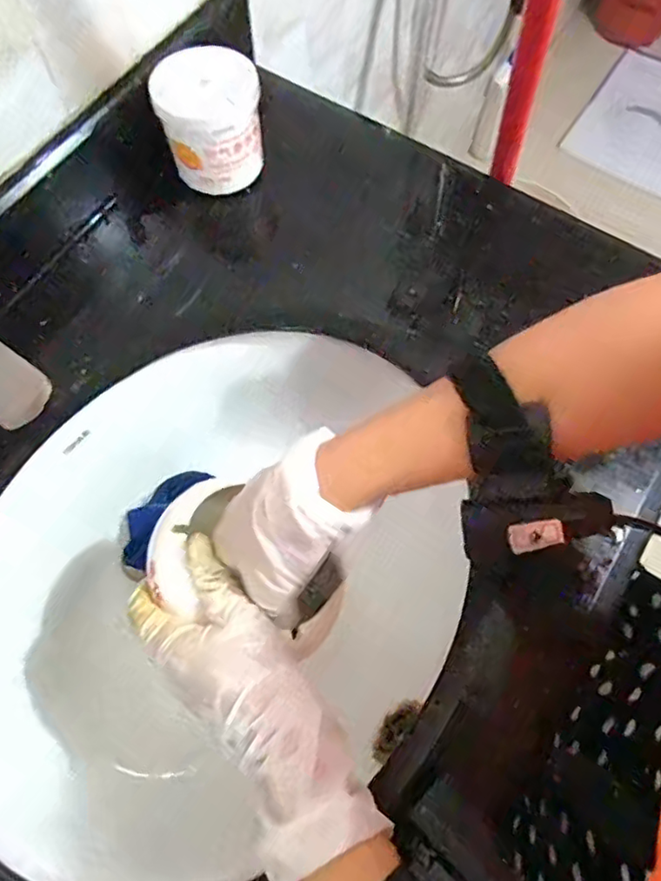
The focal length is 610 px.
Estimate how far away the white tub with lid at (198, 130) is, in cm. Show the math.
Opposite edges: (205, 45), (205, 194)
Real size ~ 11.7 cm
Size in the image = 194 - 45 = 149 px
Distance from the camera = focal length * real size / size in the image = 610 * 11.7 / 149 = 47.9 cm
